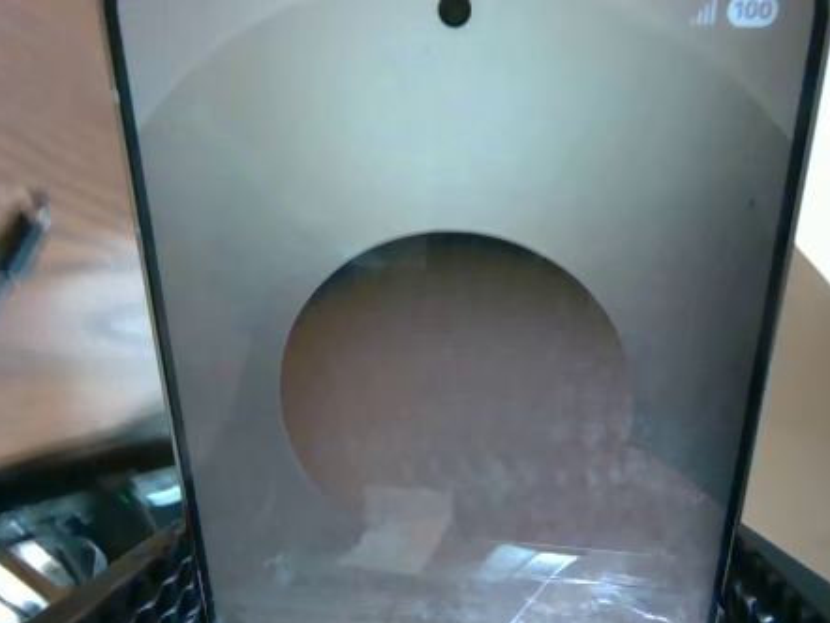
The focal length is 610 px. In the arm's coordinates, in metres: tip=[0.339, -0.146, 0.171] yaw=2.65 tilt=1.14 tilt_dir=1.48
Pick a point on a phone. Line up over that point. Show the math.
Phone: pixel (468, 186)
Spot straight below the gripper: (470, 554)
Gap right in the image ≈ 0.030 m
Gap up in the image ≈ 0.032 m
Image right, in the arm's axes = (cos(yaw), sin(yaw)) = (cos(2.65), sin(2.65)) = (-0.882, 0.472)
Image up, in the arm's axes = (-sin(yaw), cos(yaw)) = (-0.472, -0.882)
Move = gap right × image right + gap up × image up = 0.030 × (-0.882, 0.472) + 0.032 × (-0.472, -0.882) = (-0.042, -0.014) m
Target = tip + move = (0.339, -0.146) + (-0.042, -0.014) = (0.297, -0.160) m
Length of the move = √((-0.042)² + (-0.014)²) = 0.044 m
Already lined up (within 0.02 m)? 0.044 ≥ 0.02, so no
